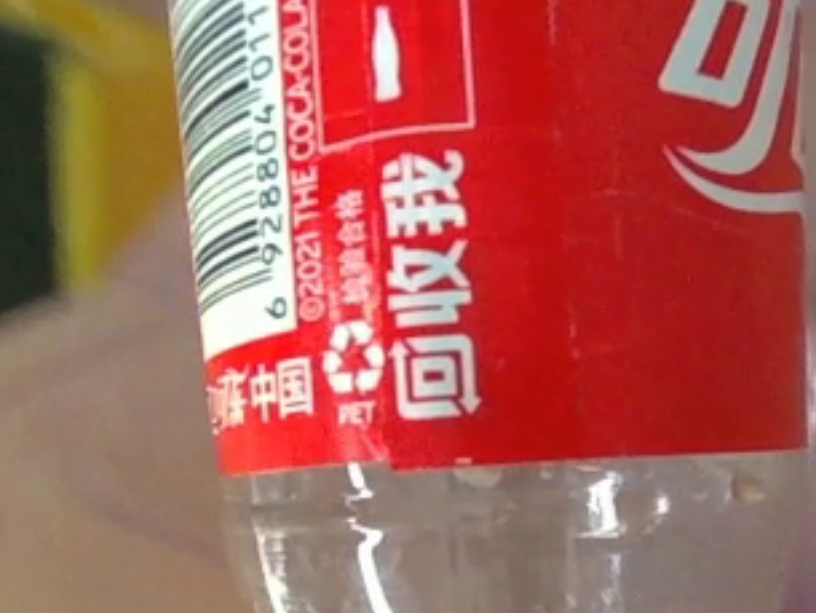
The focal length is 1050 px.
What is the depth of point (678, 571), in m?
0.075
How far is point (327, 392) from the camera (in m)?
0.073
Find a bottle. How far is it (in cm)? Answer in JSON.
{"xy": [488, 14], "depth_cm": 6.8}
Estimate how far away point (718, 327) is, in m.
0.075
